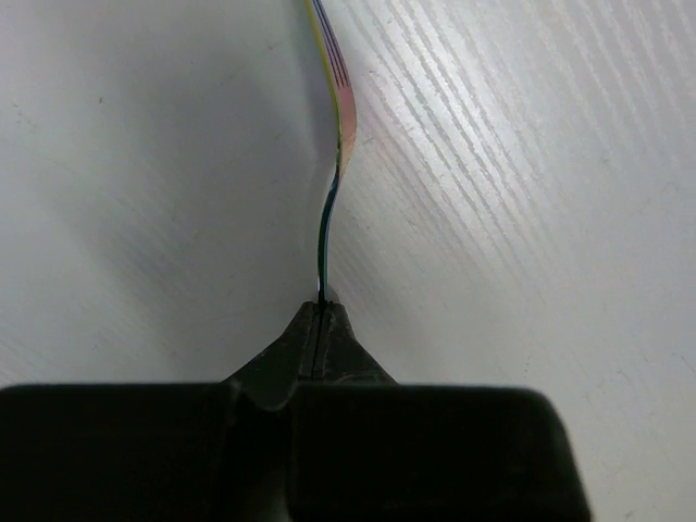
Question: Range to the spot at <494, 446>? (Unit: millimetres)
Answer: ~31 millimetres.

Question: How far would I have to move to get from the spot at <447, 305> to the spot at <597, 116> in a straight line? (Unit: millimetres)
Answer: ~75 millimetres.

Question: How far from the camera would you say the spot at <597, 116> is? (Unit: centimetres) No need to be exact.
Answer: ~13 centimetres.

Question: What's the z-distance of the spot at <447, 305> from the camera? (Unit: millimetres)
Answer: ~152 millimetres.

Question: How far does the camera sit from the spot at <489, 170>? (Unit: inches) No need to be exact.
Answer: ~5 inches.

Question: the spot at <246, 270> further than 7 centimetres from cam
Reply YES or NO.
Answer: YES.

